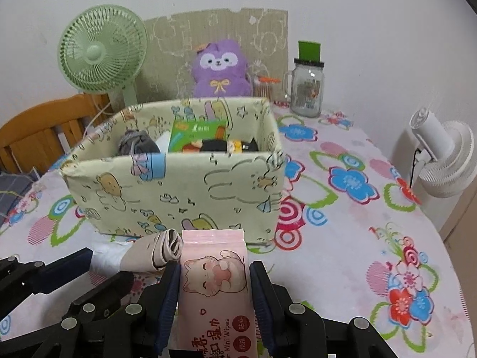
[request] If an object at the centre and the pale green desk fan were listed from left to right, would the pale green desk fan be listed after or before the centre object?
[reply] before
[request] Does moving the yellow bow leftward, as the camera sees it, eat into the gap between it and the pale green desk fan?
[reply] yes
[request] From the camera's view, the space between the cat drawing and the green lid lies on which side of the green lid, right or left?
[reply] left
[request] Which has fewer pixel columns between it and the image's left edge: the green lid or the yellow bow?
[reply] the yellow bow
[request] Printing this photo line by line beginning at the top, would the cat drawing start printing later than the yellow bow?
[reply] yes
